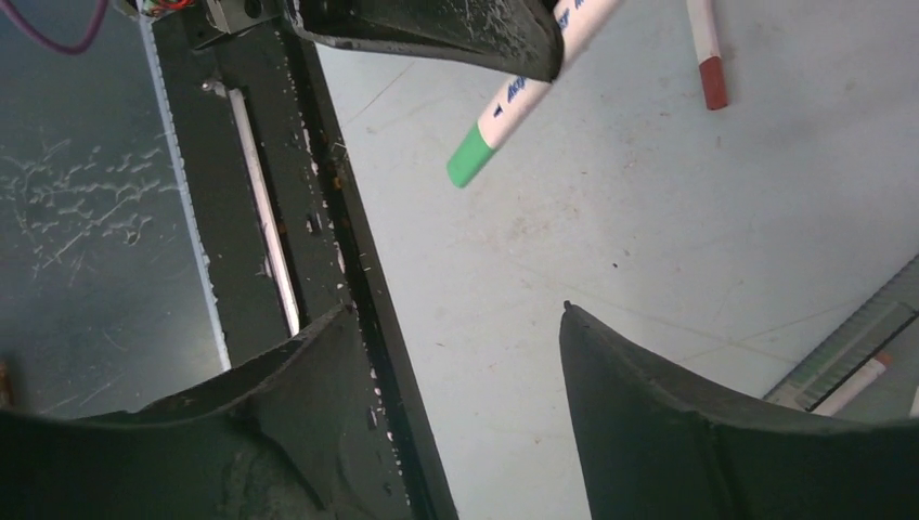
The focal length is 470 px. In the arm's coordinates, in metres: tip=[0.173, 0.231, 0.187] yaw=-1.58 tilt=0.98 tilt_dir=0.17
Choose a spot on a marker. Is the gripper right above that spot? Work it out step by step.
Marker: at (499, 127)
Spot straight below the gripper: (527, 301)
Offset right in the image: about 0.013 m (as if seen from straight overhead; perspective puts the point's pixel left of the landing spot)
Offset up in the image: about 0.059 m
Image right, in the arm's axes = (cos(yaw), sin(yaw)) = (cos(-1.58), sin(-1.58)) = (-0.009, -1.000)
Image up, in the arm's axes = (-sin(yaw), cos(yaw)) = (1.000, -0.009)
Move = offset right * image right + offset up * image up = 0.013 * (-0.009, -1.000) + 0.059 * (1.000, -0.009) = (0.059, -0.014) m
Goal = tip + move = (0.173, 0.231) + (0.059, -0.014) = (0.232, 0.217) m
Length of the move = sqrt(0.059^2 + (-0.014)^2) = 0.061 m
Lined up (within 0.02 m)? 0.061 >= 0.02, so no
